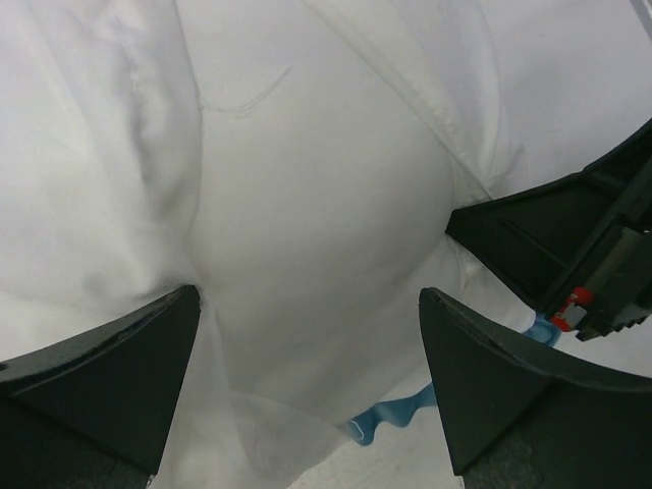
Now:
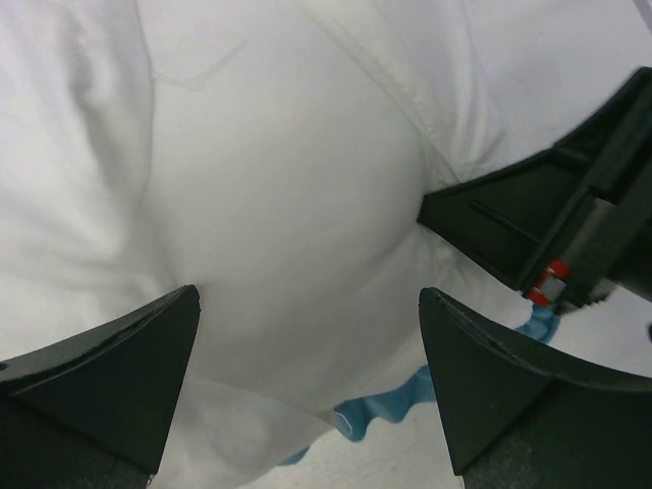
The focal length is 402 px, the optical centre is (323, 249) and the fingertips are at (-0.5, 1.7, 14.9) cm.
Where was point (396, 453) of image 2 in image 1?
[400, 453]
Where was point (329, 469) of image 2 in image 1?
[334, 469]
